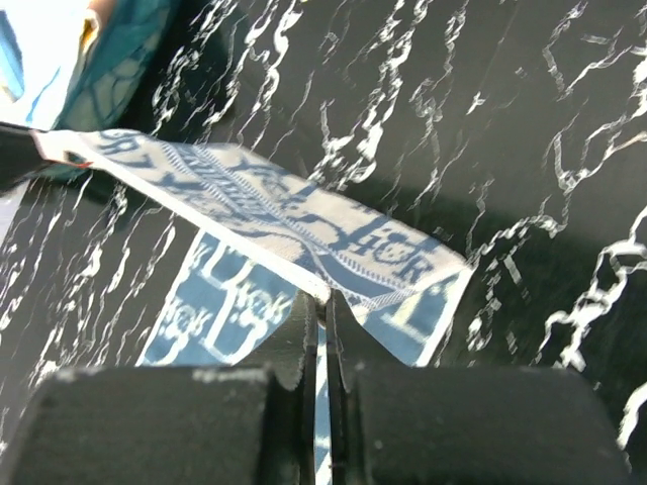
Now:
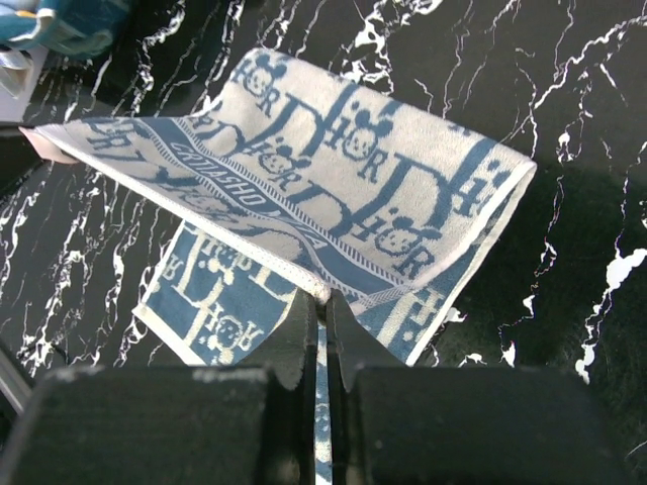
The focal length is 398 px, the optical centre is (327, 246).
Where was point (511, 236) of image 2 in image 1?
hidden
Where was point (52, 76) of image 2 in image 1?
[40, 184]
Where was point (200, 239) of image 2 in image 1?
hidden
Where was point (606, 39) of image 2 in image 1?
[511, 233]
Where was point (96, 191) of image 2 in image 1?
[72, 305]
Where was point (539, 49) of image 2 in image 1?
[455, 232]
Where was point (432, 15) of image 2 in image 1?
[365, 183]
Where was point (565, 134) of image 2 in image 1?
[476, 321]
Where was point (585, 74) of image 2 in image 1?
[494, 264]
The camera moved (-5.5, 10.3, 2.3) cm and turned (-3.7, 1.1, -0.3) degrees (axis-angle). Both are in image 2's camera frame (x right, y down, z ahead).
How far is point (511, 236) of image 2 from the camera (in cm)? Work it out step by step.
Same point in image 1: hidden, so can't triangulate
Estimated depth ~ 25.1 cm
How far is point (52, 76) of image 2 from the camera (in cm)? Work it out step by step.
Same point in image 1: (40, 184)
Lens distortion: small
Corrected for the turn = (40, 184) rotated by (3.7, -1.1, 0.3) degrees = (25, 155)
Disparity in y = 155 - 76 = 79 px
Pixels from centre = 155 - 246 = -91 px
Depth = (focal length * move down - pixels from centre * move ahead) / disparity = (398 * 10.3 - (-91) * 2.3) / 79 = (4099.4 - (-209.3)) / 79 = 4308.7 / 79 = 54.5 cm
